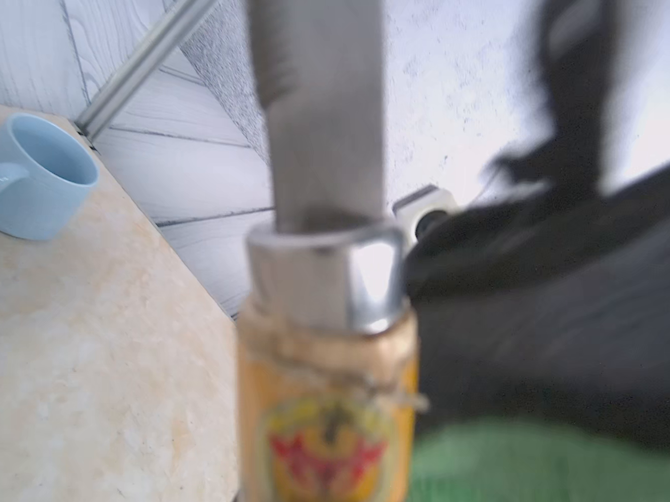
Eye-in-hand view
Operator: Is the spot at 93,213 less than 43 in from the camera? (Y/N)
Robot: Y
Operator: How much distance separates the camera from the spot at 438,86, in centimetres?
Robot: 57.0 cm
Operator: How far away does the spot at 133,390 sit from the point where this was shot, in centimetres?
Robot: 34.1 cm
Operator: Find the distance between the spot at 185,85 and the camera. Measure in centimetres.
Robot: 56.4 cm
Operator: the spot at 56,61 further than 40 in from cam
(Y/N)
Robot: N
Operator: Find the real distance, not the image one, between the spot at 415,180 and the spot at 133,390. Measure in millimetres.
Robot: 508 mm
